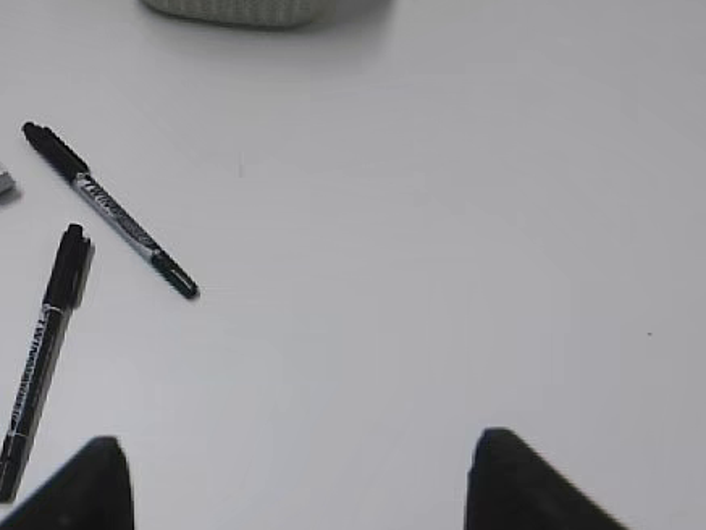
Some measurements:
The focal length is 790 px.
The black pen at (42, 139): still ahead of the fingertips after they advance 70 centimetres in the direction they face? Nope.
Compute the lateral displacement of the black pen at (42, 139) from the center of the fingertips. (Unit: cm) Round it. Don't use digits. Thirteen centimetres left.
